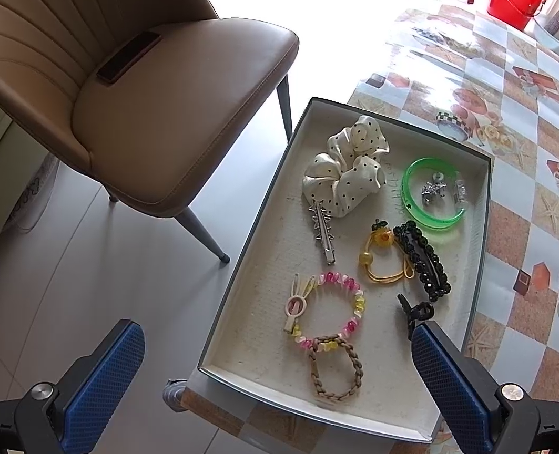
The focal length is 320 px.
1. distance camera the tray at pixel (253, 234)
Maybe 284 millimetres.
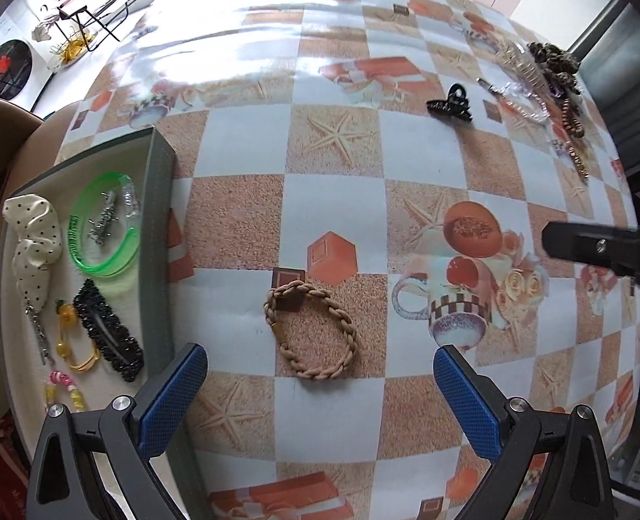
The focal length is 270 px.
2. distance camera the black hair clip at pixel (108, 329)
Maybe 137 millimetres.
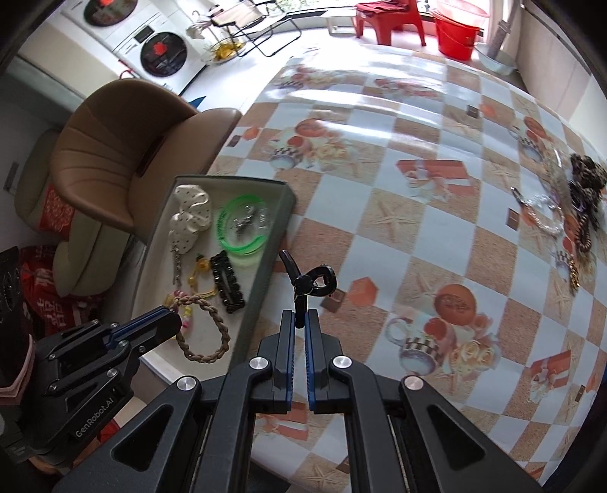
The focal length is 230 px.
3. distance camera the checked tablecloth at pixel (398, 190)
Maybe 249 millimetres.
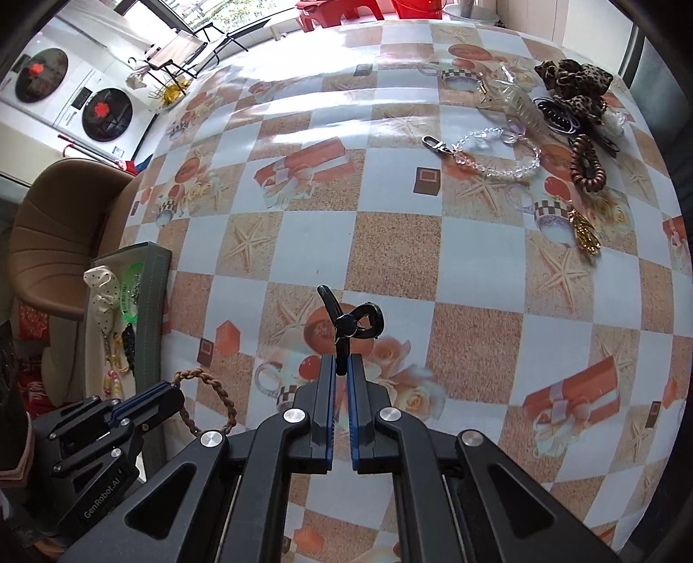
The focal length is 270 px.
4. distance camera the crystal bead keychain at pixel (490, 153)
Maybe 186 millimetres.
